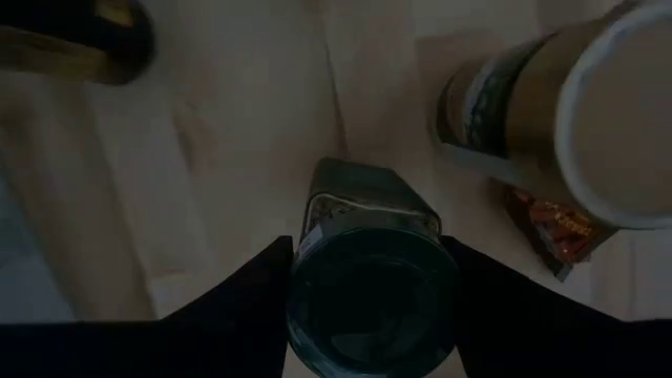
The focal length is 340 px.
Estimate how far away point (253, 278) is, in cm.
7.5
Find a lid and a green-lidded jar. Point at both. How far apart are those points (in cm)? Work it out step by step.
Lid: at (612, 121), depth ~ 8.5 cm
Green-lidded jar: at (374, 272), depth ~ 8.1 cm
Gap across the image ~ 7.1 cm
Depth gap = 8.5 - 8.1 = 0.4 cm
Straight-line distance = sqrt(gap across the image**2 + depth gap**2) = sqrt(7.1**2 + 0.4**2) = 7.1 cm
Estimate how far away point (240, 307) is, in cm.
6.3
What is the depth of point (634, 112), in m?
0.09
